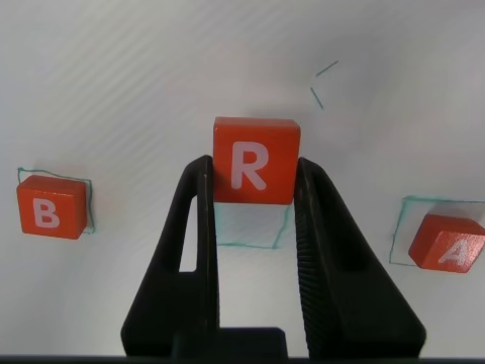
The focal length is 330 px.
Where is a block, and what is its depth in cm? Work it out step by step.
Pixel: (255, 142)
Endpoints: (213, 159), (296, 162)
Apparent size = √((296 - 213)² + (162 - 159)²) = 83 px
Physical size ≈ 2.9 cm
Distance = focal length · physical size / apparent size = 330 · 2.9 / 83 = 11.5 cm
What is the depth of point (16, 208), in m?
0.186
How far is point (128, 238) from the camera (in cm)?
19.5
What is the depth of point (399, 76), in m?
0.155
